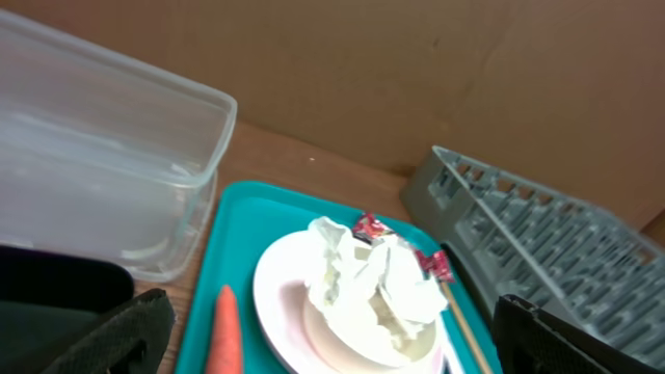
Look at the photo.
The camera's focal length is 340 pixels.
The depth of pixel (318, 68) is 553 millimetres.
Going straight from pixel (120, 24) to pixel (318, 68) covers 299 millimetres.
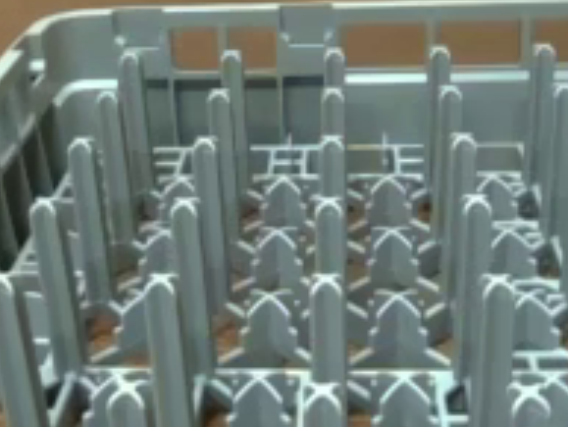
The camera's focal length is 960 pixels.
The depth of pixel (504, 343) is 303 millimetres.
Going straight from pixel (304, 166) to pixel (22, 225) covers 160 millimetres.
